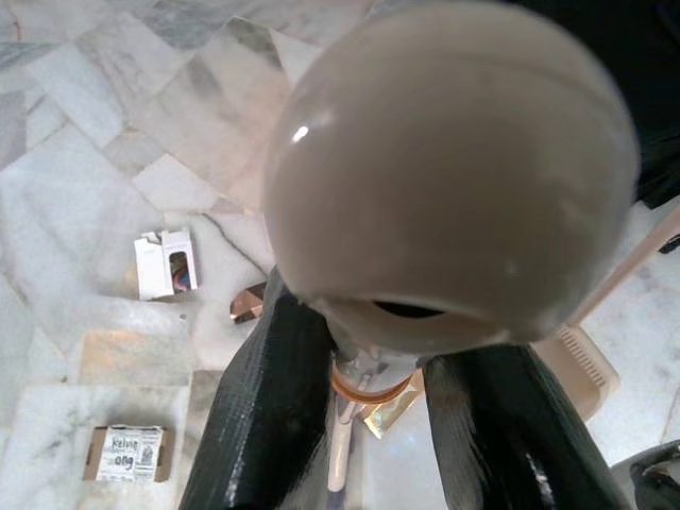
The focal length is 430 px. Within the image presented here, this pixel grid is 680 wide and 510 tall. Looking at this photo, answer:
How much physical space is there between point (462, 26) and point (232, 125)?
0.964 meters

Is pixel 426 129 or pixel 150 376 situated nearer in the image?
pixel 426 129

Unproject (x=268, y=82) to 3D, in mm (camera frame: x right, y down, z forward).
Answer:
(-177, -397, 1004)

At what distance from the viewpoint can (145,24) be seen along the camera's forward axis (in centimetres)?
108.6

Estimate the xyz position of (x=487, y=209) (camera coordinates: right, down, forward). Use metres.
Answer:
(0.021, -0.006, 0.064)

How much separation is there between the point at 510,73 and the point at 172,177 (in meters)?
0.944

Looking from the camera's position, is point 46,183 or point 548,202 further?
point 46,183

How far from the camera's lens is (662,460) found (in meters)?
0.419

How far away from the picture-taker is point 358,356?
0.080 m

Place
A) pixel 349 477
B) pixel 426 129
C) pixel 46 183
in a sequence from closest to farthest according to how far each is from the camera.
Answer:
pixel 426 129
pixel 349 477
pixel 46 183

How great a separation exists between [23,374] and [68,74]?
0.699 m

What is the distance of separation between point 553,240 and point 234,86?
1.050m

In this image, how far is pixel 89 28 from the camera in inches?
42.84

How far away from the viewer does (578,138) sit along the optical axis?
0.233ft

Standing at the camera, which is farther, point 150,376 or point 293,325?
point 150,376

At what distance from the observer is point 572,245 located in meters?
0.071

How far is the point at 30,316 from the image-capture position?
80.8cm

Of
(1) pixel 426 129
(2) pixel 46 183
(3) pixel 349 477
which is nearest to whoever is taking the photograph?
(1) pixel 426 129

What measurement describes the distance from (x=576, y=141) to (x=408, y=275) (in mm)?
36

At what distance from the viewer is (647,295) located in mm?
827

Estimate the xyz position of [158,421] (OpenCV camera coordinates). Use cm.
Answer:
(-31.4, 28.4, 72.8)

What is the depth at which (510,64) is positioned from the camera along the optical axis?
2.64 inches

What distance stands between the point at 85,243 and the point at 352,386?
3.047 ft
